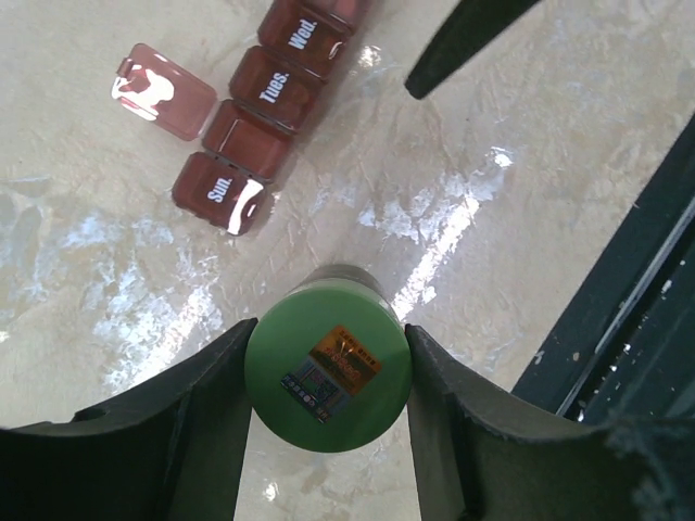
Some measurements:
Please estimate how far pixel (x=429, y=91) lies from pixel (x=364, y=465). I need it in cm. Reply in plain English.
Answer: They're about 20.6 centimetres apart.
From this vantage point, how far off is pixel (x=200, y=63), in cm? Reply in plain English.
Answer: I'd estimate 21.7 centimetres.
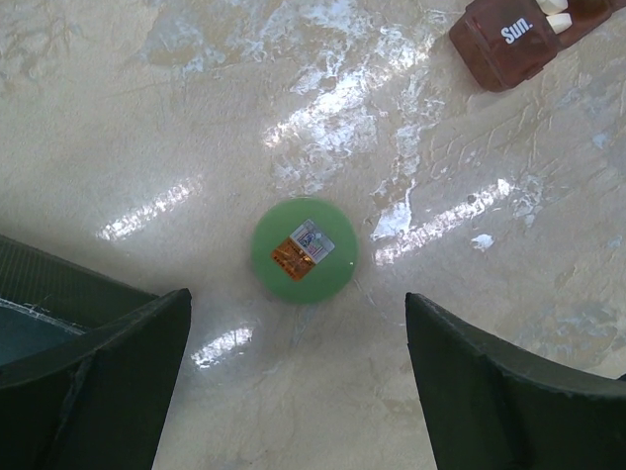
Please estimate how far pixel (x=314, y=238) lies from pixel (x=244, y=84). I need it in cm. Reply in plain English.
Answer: They're about 8.0 centimetres apart.
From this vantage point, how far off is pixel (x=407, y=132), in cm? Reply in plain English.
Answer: I'd estimate 18.7 centimetres.
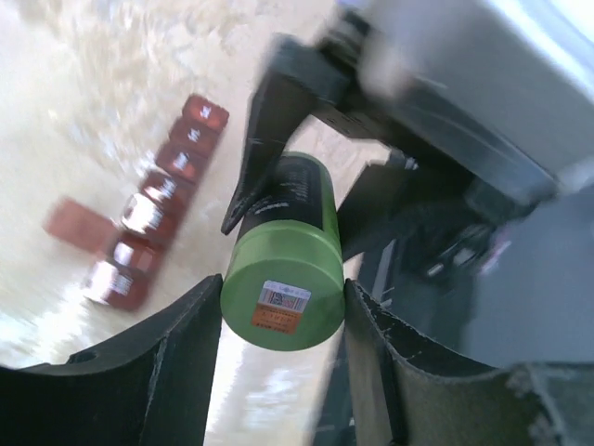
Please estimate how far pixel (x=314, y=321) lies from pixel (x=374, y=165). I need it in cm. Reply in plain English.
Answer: They're about 9.8 centimetres apart.
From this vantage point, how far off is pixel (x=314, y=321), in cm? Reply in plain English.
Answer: I'd estimate 14.4 centimetres.
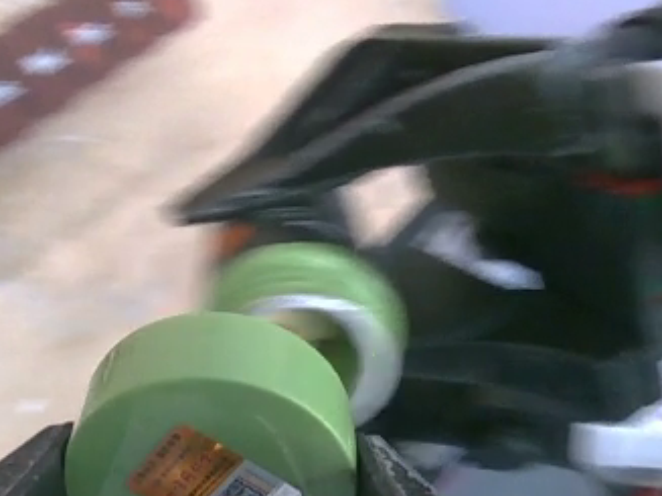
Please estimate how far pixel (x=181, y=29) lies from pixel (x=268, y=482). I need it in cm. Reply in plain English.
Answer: They're about 30.2 centimetres apart.
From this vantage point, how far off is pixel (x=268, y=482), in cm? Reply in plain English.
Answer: I'd estimate 12.7 centimetres.
